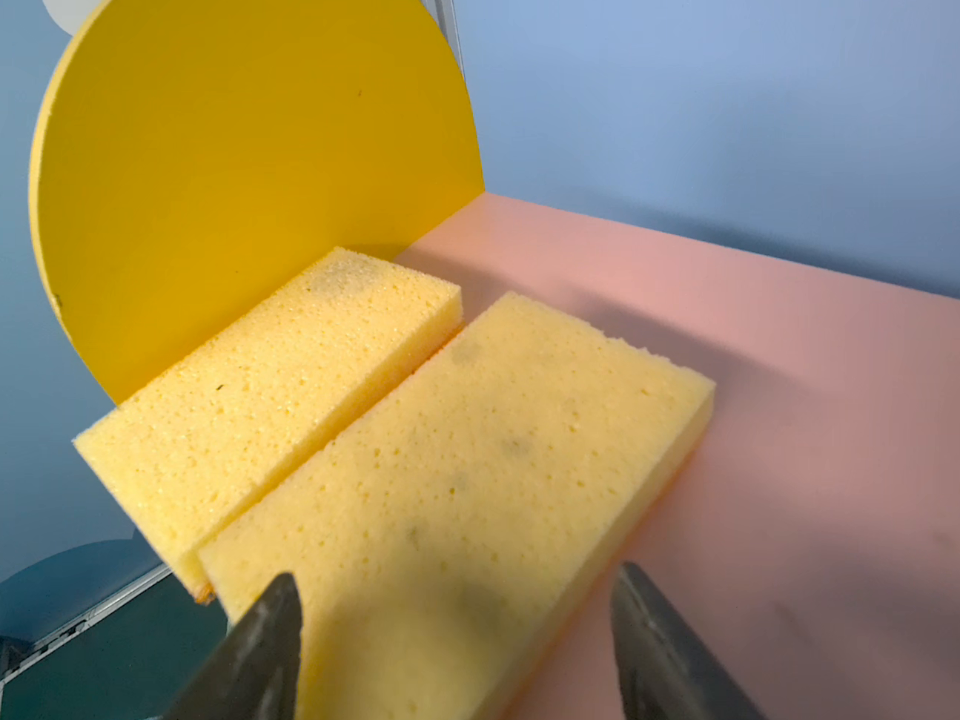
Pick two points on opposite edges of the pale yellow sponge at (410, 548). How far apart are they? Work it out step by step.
Actual span ≈ 11.2 cm
Edge pixels: (297, 706), (576, 319)
Span in the image = √((576 − 297)² + (706 − 319)²) = 477 px
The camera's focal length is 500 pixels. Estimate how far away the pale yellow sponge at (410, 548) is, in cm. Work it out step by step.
Distance from the camera = focal length × actual span ÷ span in the image = 500 × 11.2 ÷ 477 = 11.7 cm
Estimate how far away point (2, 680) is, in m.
0.56
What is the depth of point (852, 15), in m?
0.28
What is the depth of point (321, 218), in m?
0.21
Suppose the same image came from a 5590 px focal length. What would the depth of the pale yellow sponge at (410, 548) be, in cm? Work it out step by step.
Distance from the camera = focal length × actual span ÷ span in the image = 5590 × 11.2 ÷ 477 = 131.3 cm
